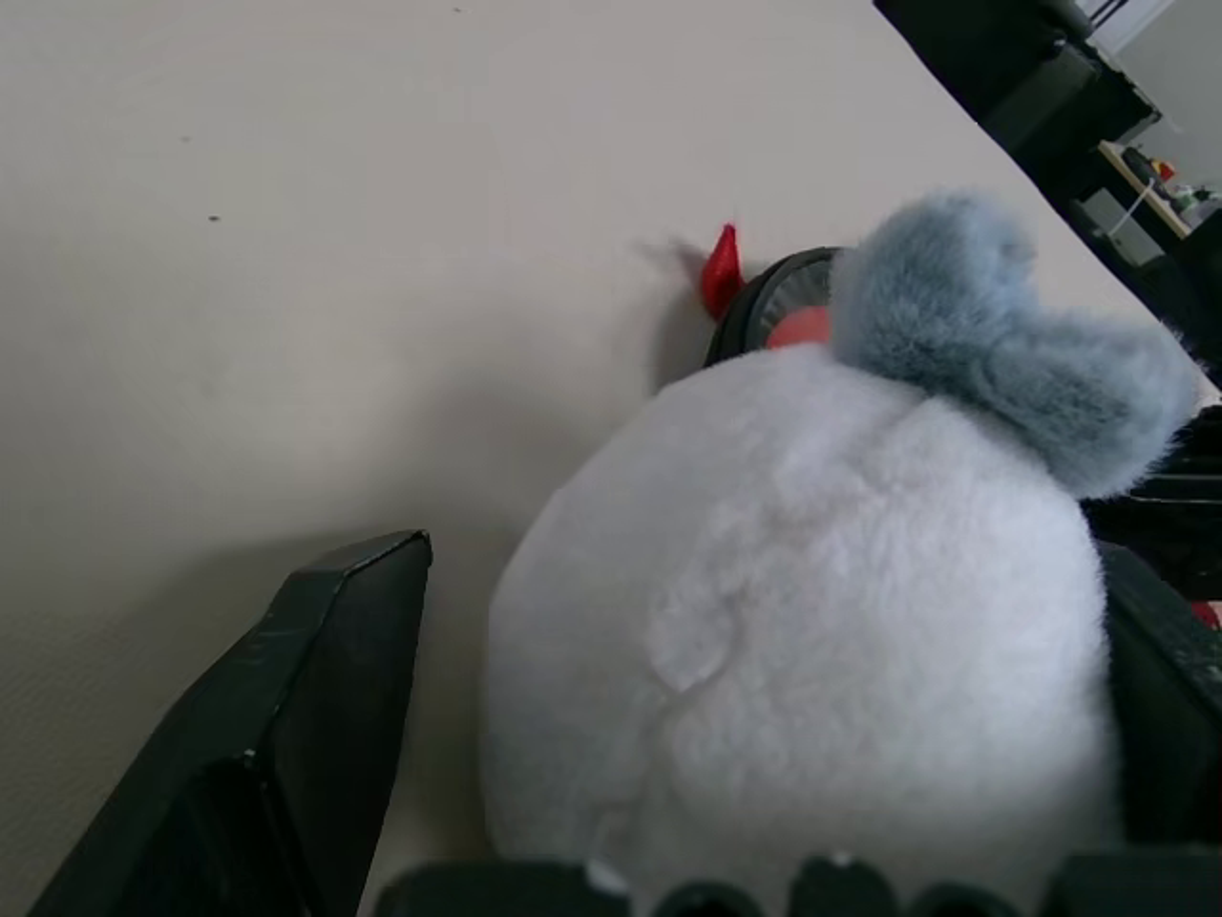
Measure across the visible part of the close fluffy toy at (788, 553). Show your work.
True span ~ 5.8 cm
Edge pixels: (543, 512), (1104, 608)
Span in the image = sqrt((1104 - 543)**2 + (608 - 512)**2) = 569 px
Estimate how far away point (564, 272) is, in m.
0.16
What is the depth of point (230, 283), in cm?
11.2
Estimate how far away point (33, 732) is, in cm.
7.6
